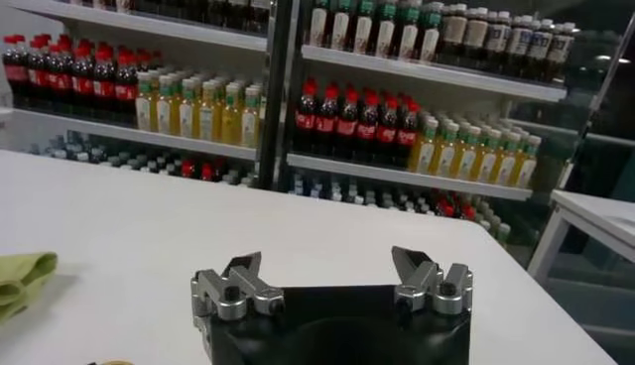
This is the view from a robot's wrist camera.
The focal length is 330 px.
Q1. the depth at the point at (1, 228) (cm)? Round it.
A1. 42 centimetres

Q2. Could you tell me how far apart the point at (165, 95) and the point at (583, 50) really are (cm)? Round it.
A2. 137 centimetres

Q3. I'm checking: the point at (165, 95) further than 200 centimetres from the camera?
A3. No

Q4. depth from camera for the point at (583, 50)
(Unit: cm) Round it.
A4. 104 centimetres

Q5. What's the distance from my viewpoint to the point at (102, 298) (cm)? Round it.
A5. 34 centimetres

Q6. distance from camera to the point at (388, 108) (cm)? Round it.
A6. 111 centimetres

